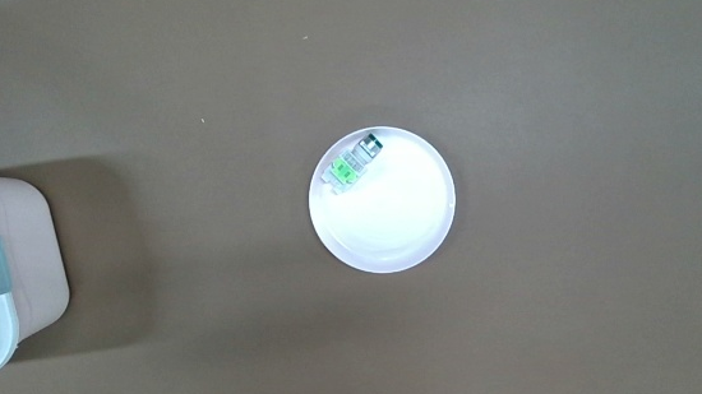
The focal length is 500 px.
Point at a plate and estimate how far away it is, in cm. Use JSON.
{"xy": [382, 226], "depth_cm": 64.3}
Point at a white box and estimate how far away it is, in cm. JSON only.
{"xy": [22, 274], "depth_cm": 55.3}
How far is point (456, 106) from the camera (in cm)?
62.4
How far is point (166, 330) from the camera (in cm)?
66.7
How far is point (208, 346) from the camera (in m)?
0.669
